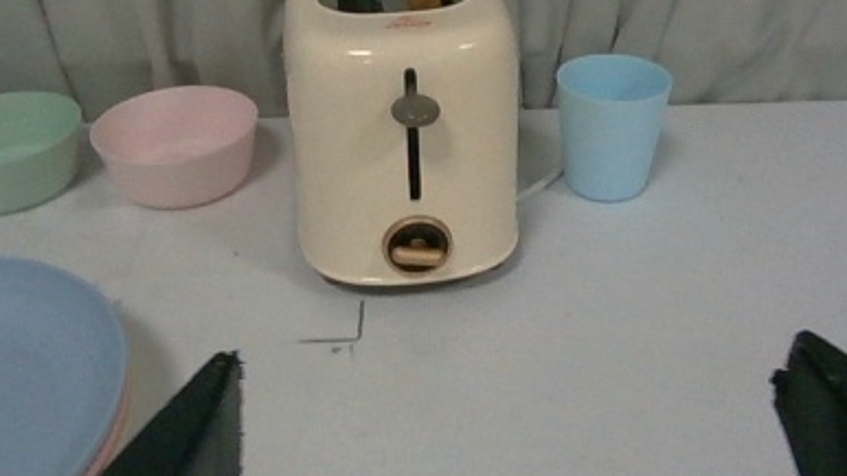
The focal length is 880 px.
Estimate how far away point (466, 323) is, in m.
0.498
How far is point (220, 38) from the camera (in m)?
0.664
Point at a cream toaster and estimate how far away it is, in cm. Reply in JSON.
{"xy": [404, 97], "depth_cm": 44.5}
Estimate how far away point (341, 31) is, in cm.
46.2
